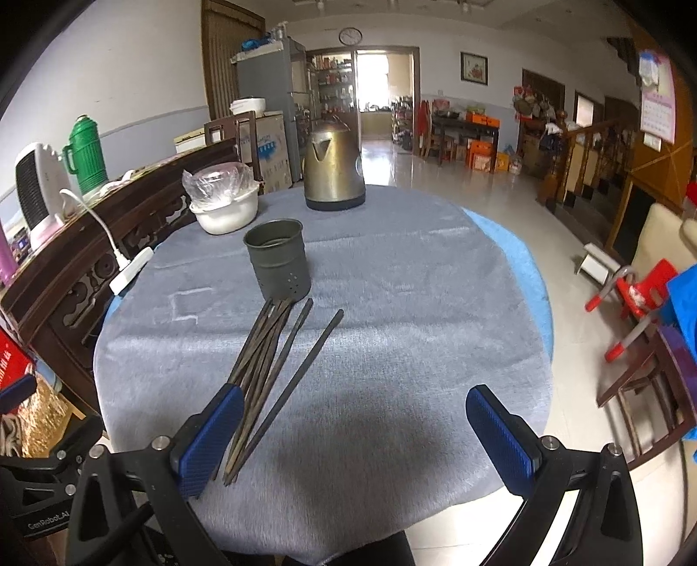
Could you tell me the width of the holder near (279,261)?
7.4cm

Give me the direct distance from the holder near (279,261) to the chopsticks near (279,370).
13.7cm

